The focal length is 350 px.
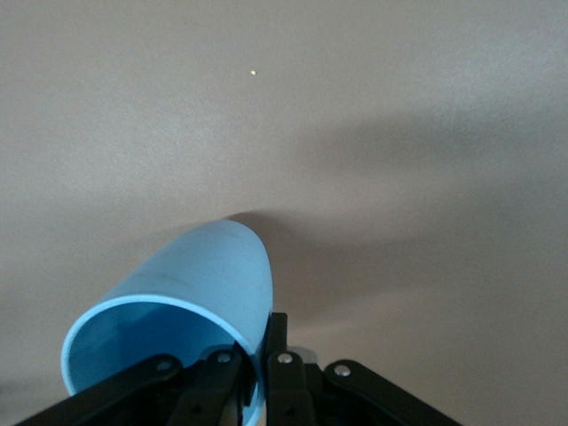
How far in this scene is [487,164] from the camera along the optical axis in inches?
8.64

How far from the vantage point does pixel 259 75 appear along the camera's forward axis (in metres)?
0.215

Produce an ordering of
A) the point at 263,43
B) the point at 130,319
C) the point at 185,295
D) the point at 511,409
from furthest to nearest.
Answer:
the point at 511,409
the point at 263,43
the point at 130,319
the point at 185,295

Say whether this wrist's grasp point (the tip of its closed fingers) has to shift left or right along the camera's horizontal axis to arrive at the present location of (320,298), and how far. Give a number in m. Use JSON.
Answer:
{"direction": "right", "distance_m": 0.035}

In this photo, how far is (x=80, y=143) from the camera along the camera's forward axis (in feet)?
0.753

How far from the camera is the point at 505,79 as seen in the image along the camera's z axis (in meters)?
0.208

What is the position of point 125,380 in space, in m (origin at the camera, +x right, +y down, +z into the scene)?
(-0.050, 0.050, 0.105)

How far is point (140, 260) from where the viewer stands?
0.245 meters

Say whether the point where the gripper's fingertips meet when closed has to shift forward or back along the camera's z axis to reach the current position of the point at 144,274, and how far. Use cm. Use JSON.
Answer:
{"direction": "back", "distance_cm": 3.6}

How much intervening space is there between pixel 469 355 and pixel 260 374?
195 mm

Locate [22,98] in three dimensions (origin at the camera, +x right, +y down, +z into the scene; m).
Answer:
(-0.174, -0.078, 0.225)

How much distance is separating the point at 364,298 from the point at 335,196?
0.249ft

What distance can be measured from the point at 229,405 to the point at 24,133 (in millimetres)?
237

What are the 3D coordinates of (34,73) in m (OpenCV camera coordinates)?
(-0.164, -0.093, 0.221)

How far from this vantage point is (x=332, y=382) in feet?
0.352

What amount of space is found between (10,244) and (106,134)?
0.112 meters

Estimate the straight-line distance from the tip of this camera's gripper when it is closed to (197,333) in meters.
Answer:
0.048

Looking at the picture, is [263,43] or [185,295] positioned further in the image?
[263,43]

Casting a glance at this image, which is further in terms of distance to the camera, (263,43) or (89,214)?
(89,214)

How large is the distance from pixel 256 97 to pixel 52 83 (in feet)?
0.438

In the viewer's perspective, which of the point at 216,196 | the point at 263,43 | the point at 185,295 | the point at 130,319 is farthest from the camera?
the point at 216,196

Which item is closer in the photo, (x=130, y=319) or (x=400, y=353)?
(x=130, y=319)

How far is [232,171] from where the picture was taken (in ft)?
0.750

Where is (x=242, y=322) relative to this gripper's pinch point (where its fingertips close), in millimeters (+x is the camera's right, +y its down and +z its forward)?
(-6, -24, -39)

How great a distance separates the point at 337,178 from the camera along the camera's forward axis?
22.6 centimetres

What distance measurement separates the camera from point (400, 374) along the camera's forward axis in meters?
0.254

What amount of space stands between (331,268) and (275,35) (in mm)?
155
